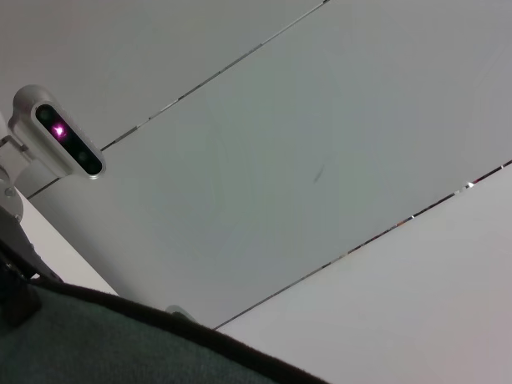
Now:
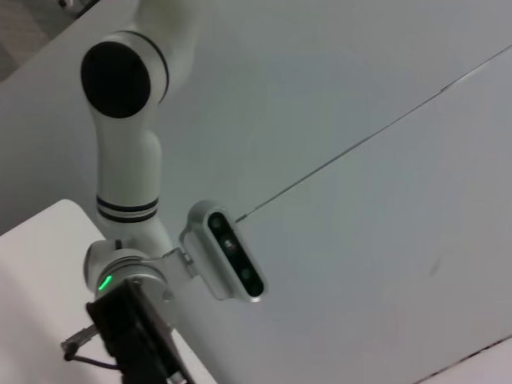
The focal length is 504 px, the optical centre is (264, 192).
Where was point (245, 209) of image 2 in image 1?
[133, 122]
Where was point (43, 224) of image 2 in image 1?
out of view
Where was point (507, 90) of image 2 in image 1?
[382, 4]
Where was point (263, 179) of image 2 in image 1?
[150, 90]
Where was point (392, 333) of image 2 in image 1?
[278, 237]
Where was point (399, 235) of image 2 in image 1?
[285, 146]
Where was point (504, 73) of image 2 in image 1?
out of view
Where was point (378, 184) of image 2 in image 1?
[265, 97]
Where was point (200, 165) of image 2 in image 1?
[82, 75]
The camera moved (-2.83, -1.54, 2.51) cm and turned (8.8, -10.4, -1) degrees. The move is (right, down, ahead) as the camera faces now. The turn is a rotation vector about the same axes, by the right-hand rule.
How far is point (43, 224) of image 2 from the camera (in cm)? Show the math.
Match in image 1: out of view, so can't triangulate
Depth by eye ≈ 75.6 cm
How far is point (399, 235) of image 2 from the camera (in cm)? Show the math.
Match in image 1: (285, 146)
Lens distortion: small
Without the rotation = (285, 146) rotated by (-8.8, 10.4, 1) degrees = (379, 225)
Disparity in x = 379 - 399 = -20 px
Pixels from centre = 379 - 264 = 115 px
Depth = (focal length * move right - pixels from centre * move ahead) / disparity = (504 * (-2.83) - 115 * 2.51) / (-20) = (-1426.32 - 288.65) / (-20) = -1714.97 / (-20) = 85.7 cm
